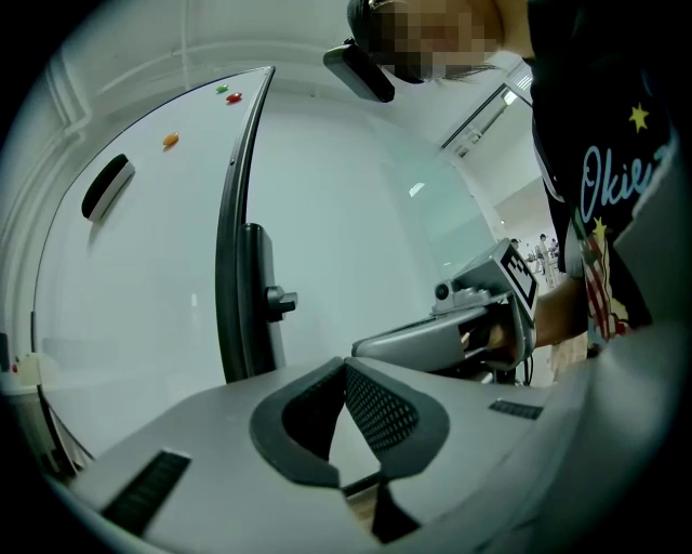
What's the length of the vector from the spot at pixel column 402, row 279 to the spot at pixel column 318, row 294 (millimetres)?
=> Best guess: 485 mm.
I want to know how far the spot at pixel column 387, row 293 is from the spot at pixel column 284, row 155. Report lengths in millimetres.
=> 1061 mm or so.
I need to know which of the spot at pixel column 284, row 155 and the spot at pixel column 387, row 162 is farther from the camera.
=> The spot at pixel column 387, row 162 lies farther out.
